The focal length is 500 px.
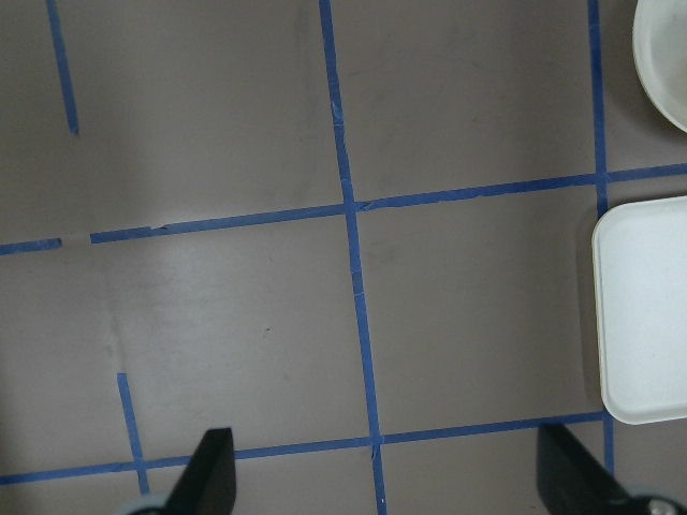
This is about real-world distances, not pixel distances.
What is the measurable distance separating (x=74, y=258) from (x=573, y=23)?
0.51 metres

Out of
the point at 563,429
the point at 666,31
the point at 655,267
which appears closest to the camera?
the point at 563,429

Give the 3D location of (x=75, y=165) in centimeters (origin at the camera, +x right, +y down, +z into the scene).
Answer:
(-25.2, -8.6, 46.5)

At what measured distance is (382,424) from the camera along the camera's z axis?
50.7 cm

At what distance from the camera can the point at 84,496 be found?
0.52m

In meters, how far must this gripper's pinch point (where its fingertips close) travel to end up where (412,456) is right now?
0.39

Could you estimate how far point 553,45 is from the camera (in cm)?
44.5

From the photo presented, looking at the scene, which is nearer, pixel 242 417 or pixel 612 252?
pixel 612 252

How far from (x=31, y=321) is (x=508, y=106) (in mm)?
501

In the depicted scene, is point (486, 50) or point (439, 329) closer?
point (486, 50)

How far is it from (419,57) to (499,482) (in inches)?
16.90

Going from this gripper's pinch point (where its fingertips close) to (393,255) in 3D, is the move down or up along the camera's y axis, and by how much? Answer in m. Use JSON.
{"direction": "up", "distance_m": 0.059}

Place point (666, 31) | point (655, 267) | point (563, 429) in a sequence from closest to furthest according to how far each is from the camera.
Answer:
point (563, 429) < point (666, 31) < point (655, 267)

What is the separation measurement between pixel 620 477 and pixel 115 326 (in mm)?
538

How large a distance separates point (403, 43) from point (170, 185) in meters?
0.25

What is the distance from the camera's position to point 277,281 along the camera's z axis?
483 millimetres

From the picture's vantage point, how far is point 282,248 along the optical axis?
47.8cm

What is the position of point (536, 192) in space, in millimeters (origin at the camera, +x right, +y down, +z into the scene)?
(178, -61, 467)

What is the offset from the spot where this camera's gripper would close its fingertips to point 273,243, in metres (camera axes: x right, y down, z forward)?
(-0.081, -0.071, 0.317)

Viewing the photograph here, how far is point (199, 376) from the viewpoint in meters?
0.50

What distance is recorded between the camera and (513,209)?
1.543 ft

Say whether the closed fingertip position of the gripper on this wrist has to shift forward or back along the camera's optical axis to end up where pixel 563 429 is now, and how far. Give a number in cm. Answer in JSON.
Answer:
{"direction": "back", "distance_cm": 2.2}

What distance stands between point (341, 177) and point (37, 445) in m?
0.42

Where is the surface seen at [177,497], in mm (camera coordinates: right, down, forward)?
(-38, 54, 111)

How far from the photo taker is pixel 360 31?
0.44 meters

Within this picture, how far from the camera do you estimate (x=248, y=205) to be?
47.1cm

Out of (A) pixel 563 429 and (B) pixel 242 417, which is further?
(B) pixel 242 417
